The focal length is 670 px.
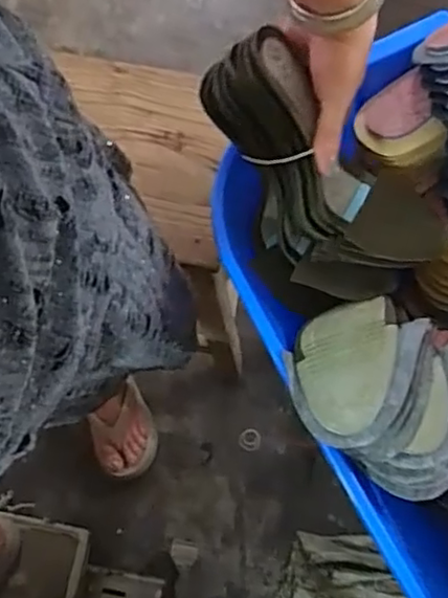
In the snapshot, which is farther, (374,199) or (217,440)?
(217,440)

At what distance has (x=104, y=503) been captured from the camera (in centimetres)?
127.7

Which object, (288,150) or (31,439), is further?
(288,150)

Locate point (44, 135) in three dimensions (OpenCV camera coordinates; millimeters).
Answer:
(-92, -84, 346)

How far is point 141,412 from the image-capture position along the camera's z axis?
126.4 cm

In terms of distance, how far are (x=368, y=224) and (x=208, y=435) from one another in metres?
0.803

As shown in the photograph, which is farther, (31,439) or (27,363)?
(31,439)

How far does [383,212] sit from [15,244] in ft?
1.228

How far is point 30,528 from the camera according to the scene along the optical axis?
3.977 ft

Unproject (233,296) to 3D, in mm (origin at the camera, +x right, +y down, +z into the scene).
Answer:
(14, -3, 989)

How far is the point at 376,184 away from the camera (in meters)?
0.614

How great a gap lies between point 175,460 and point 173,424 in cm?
6.7

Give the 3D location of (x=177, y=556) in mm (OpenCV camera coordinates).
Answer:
(-79, 438, 1146)

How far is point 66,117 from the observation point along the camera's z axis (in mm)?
415

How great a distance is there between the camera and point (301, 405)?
1.802 feet

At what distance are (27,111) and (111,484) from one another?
3.447 feet

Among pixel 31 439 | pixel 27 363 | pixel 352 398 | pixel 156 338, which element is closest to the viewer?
pixel 27 363

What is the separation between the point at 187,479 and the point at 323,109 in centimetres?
91.5

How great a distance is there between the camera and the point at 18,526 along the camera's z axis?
1.212 meters

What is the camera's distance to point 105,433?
1.227 metres

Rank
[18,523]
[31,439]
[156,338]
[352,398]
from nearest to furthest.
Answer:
[31,439]
[352,398]
[156,338]
[18,523]

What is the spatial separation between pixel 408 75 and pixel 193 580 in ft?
3.144

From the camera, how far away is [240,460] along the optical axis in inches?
50.76
